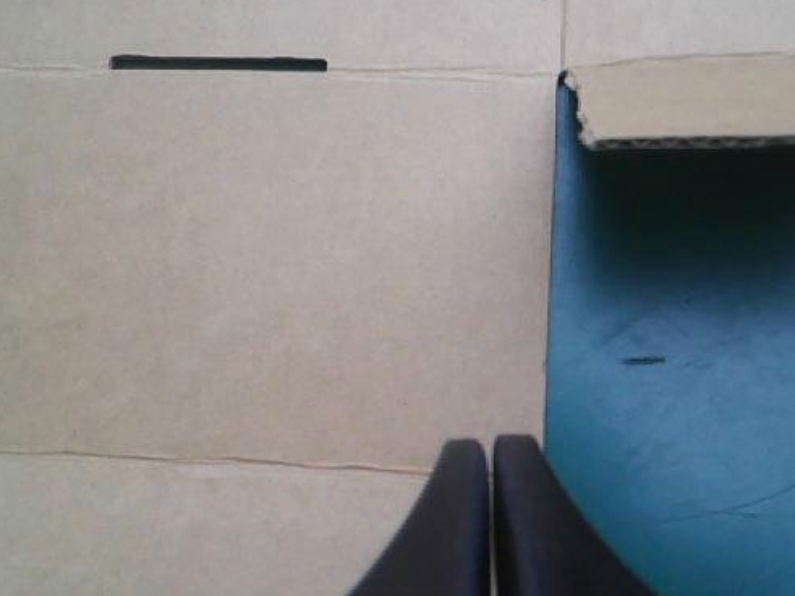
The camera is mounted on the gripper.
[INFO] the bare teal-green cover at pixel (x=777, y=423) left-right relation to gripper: right
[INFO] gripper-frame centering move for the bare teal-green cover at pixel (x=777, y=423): right by 6.6 cm, down by 2.0 cm
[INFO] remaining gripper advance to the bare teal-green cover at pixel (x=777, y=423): 5.6 cm
